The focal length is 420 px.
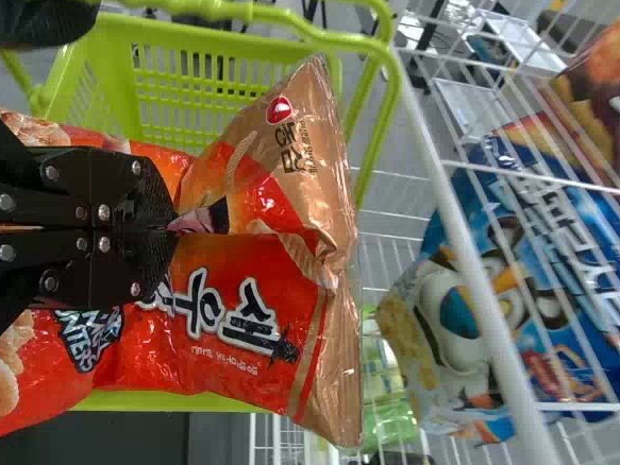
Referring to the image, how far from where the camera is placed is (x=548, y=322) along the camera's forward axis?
334 mm

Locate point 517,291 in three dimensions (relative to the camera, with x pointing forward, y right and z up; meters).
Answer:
(0.362, 0.181, -0.052)

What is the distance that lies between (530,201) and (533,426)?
252mm

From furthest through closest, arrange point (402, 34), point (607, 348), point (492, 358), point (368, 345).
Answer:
point (402, 34) → point (368, 345) → point (607, 348) → point (492, 358)

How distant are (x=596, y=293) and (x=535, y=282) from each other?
0.045 m

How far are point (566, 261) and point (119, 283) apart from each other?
332mm

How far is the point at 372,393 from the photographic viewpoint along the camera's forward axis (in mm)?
687

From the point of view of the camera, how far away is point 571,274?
0.329 meters

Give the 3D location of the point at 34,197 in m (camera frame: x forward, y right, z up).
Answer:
(0.113, -0.074, 0.009)

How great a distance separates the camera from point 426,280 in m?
0.442

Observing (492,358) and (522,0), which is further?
(522,0)

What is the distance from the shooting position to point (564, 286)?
0.330 m

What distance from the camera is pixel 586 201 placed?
0.343 m

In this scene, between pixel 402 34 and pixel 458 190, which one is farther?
pixel 402 34

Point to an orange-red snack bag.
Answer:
[238,324]

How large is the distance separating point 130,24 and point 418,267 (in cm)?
37.1

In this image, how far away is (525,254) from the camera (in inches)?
14.28

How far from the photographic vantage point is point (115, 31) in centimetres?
37.0
